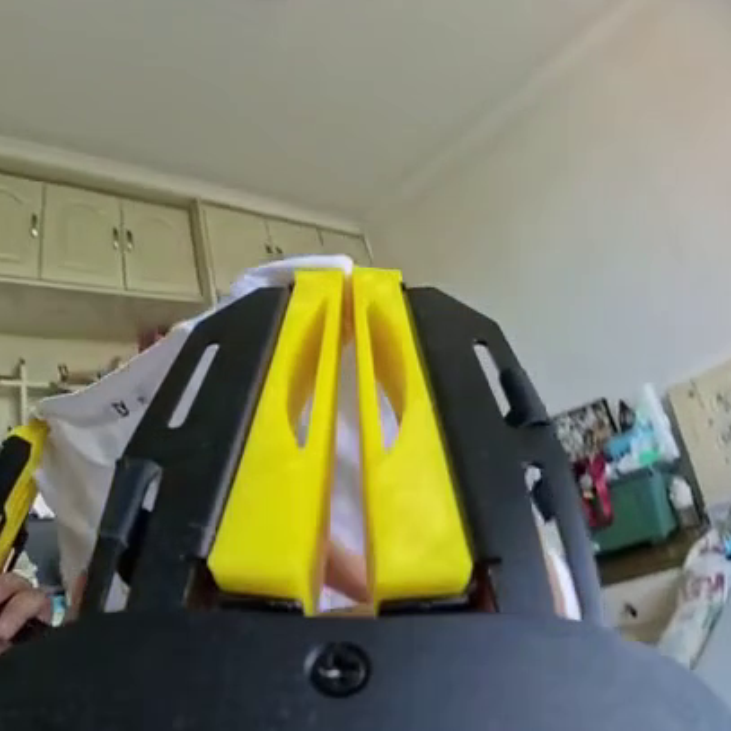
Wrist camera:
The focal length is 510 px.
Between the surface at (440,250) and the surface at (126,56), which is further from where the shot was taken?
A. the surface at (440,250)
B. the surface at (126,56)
A
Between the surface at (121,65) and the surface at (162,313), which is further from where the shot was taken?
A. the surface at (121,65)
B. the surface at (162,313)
B
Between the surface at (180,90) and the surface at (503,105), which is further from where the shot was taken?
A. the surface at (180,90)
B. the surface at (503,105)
B
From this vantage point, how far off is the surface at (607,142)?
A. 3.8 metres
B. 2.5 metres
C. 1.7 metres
A
